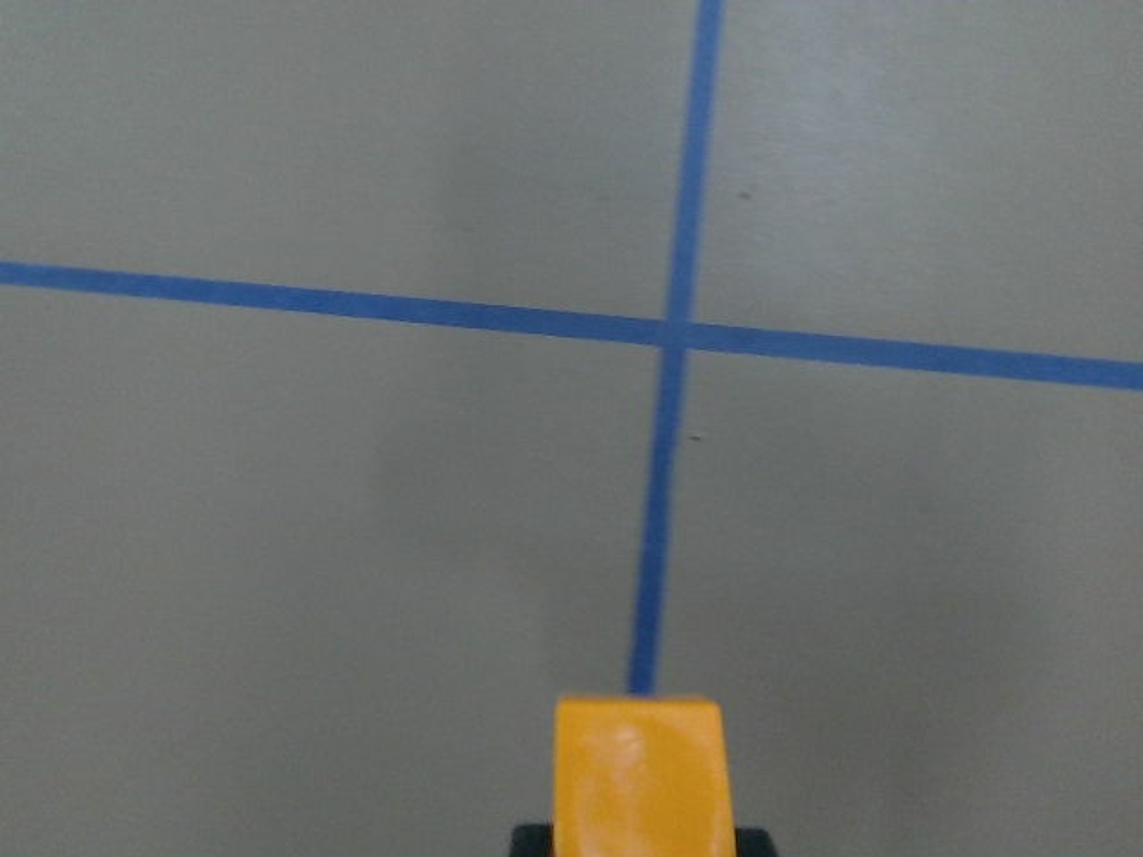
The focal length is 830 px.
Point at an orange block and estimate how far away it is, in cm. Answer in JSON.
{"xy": [640, 763], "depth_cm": 15.1}
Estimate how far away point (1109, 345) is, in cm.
29.1
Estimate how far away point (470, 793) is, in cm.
28.9
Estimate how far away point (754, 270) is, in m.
0.31
